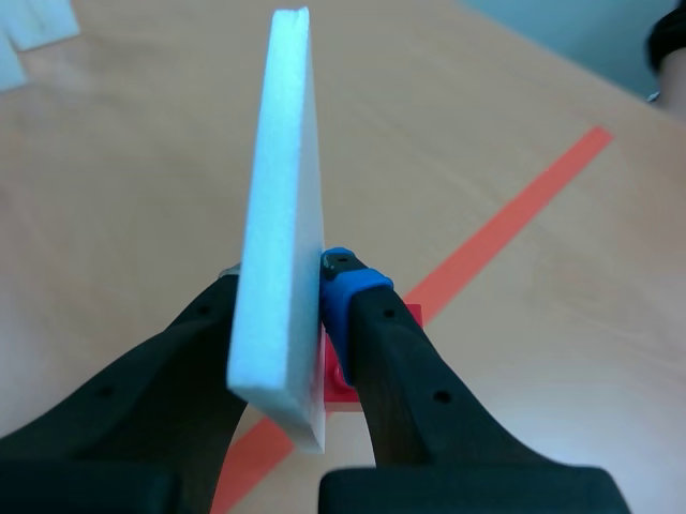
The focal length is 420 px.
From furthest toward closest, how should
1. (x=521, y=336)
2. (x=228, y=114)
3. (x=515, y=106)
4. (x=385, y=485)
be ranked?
(x=515, y=106), (x=228, y=114), (x=521, y=336), (x=385, y=485)

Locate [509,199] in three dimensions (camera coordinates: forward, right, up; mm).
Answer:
(315, 120, 42)

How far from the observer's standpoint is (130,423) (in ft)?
0.204

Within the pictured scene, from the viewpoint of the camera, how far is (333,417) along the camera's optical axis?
202mm

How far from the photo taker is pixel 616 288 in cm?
28.1

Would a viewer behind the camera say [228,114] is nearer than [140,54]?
Yes

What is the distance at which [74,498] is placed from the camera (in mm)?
44

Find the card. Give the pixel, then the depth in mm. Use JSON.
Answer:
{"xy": [281, 214], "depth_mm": 70}

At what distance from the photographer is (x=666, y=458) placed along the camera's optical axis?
0.218m

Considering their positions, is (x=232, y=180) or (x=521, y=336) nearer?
(x=521, y=336)

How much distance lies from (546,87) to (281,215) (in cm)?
44.3

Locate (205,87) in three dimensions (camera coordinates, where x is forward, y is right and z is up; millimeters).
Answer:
(337, -117, 136)

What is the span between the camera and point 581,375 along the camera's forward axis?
0.782 ft

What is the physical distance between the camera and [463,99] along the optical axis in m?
0.386

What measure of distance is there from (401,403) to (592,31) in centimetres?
98.7

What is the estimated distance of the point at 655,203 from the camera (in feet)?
1.119

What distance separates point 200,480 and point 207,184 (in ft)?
0.727

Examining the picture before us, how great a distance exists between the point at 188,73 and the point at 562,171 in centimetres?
32.1
